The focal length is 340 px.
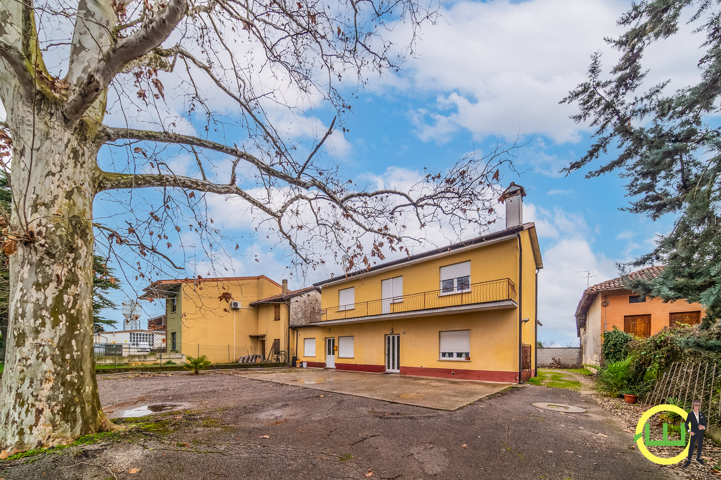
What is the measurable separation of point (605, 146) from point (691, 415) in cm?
579

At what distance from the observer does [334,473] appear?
161 inches

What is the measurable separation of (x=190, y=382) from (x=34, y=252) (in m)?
11.5

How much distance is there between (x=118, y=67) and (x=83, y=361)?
3.73 m

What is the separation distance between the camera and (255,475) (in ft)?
12.9

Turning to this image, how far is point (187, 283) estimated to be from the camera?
5.91 metres

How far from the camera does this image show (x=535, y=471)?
14.4ft

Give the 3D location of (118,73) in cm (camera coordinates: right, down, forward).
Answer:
(-343, -235, 487)

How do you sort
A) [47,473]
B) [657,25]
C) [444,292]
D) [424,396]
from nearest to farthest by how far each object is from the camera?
[47,473], [657,25], [424,396], [444,292]

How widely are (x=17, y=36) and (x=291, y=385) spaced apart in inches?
438

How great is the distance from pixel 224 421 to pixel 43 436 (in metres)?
2.84

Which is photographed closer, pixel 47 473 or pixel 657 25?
pixel 47 473

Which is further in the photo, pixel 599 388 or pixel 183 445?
pixel 599 388

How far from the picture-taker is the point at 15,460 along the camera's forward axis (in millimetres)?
3646

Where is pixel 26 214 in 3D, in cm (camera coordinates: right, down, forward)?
(-410, -31, 423)

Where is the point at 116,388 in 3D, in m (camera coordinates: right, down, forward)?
(-8.34, 5.09, 11.80)

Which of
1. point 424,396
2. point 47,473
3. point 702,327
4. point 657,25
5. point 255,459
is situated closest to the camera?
point 47,473

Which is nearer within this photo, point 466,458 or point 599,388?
point 466,458

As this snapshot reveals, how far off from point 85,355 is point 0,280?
5.03 feet

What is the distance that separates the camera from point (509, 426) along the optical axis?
6.45m

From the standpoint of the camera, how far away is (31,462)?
11.9 feet

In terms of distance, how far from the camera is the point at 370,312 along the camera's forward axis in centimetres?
1944

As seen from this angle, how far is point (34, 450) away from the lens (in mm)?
3848
